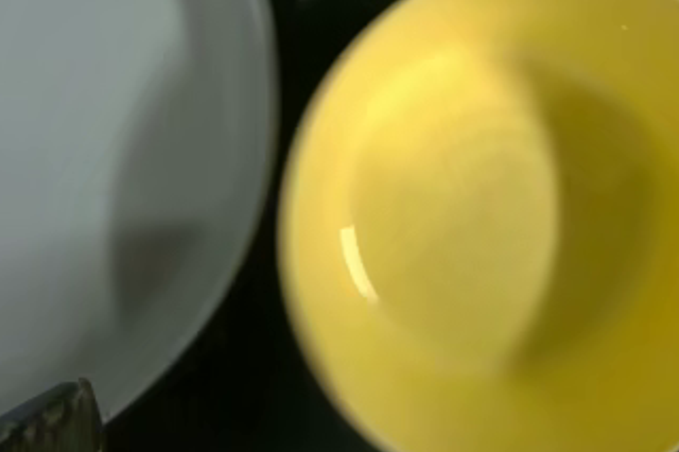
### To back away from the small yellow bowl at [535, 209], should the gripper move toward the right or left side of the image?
left

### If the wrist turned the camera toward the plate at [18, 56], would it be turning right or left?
left

